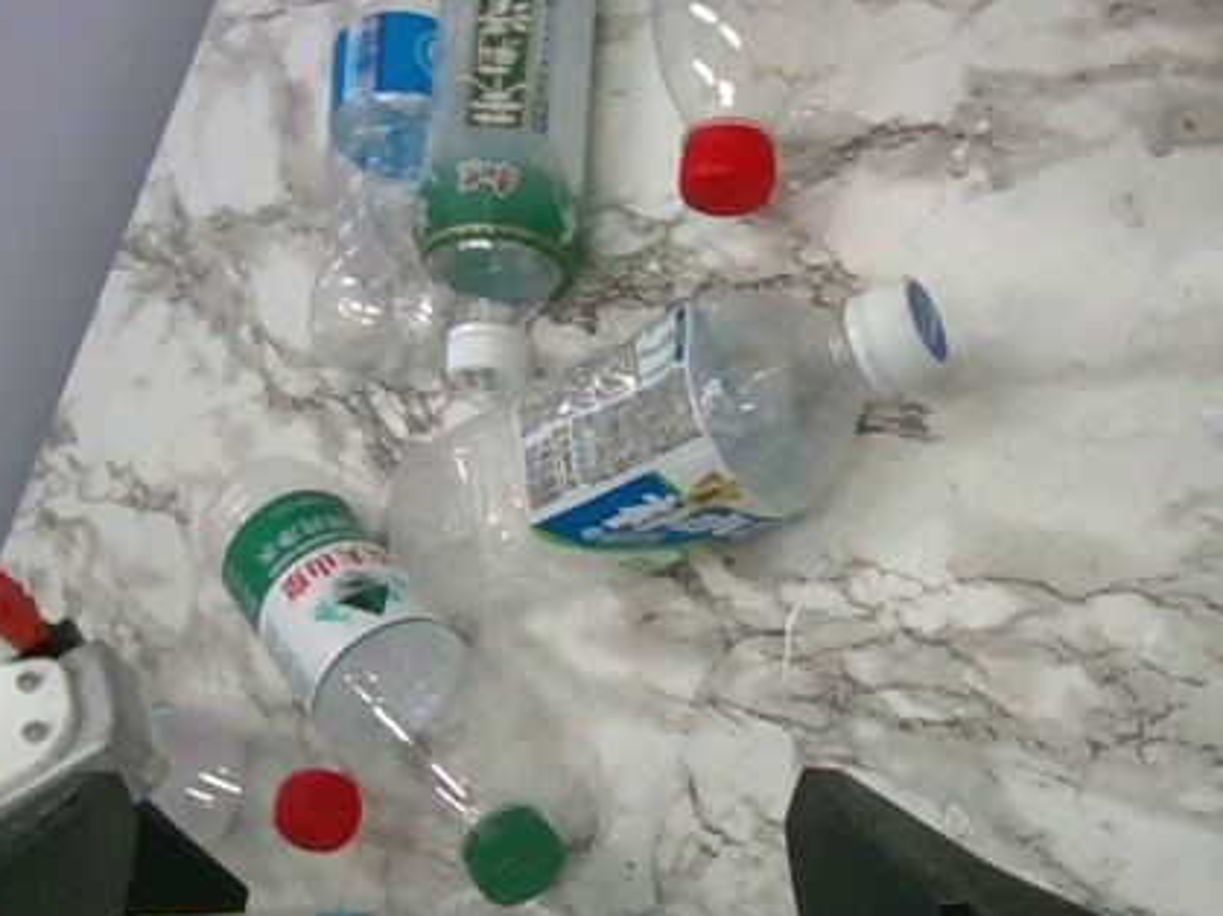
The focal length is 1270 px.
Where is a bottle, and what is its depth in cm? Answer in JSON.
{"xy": [669, 447], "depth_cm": 37.4}
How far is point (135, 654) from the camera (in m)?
0.660
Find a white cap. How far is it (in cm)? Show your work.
Pixel: (891, 319)
Opposite edges: (876, 290), (917, 383)
Size in the image = sqrt((917 - 876)^2 + (383 - 290)^2) = 102 px
True size: about 2.9 cm
Distance = focal length * true size / size in the image = 1270 * 2.9 / 102 = 36.1 cm
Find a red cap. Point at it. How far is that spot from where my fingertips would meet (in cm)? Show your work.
Where the fingertips would meet: pixel (453, 789), depth: about 14.9 cm
Red cap: pixel (731, 150), depth: about 40.8 cm
Forward = object depth - fingertip depth = 40.8 - 14.9 = 25.9 cm
Right of the fingertips: about 7.8 cm
Down from the fingertips: about -17.5 cm
Straight-line distance = sqrt(forward^2 + right^2 + down^2) = sqrt(25.9^2 + 7.8^2 + (-17.5)^2) = 32.2 cm
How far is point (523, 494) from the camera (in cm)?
41.1
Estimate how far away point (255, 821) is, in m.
0.568
